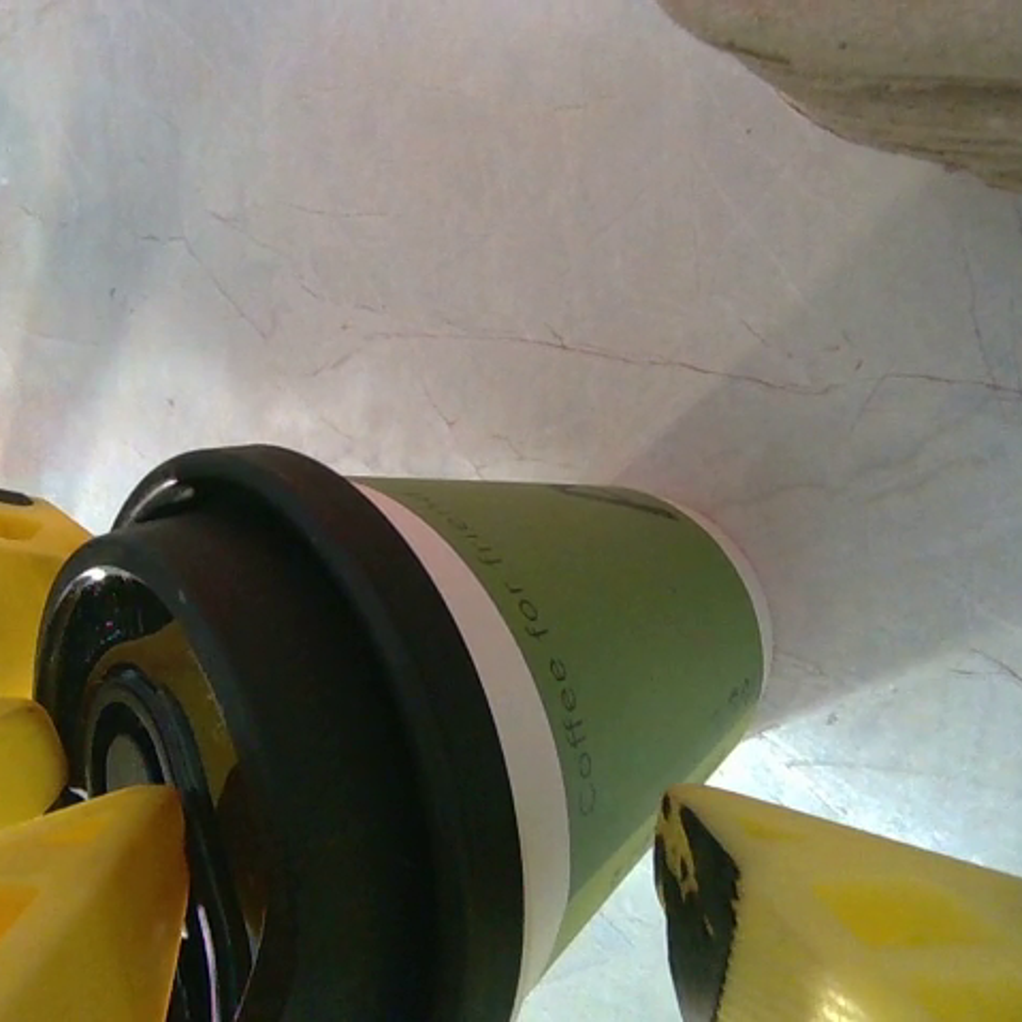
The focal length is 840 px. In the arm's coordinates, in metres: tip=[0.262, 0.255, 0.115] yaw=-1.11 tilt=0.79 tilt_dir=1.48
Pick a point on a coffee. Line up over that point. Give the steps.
Coffee: pixel (613, 619)
Spot straight below the gripper: (424, 829)
Gap right in the image ~ 0.002 m
Gap up in the image ~ 0.018 m
Image right, in the arm's axes = (cos(yaw), sin(yaw)) = (cos(-1.11), sin(-1.11)) = (0.445, -0.896)
Image up, in the arm's axes = (-sin(yaw), cos(yaw)) = (0.896, 0.445)
Move = gap right * image right + gap up * image up = 0.002 * (0.445, -0.896) + 0.018 * (0.896, 0.445) = (0.017, 0.006) m
Target = tip + move = (0.262, 0.255) + (0.017, 0.006) = (0.279, 0.261) m
Distance to move = sqrt(0.017**2 + 0.006**2) = 0.018 m
Lined up already (within 0.02 m)? 0.018 < 0.02, so yes
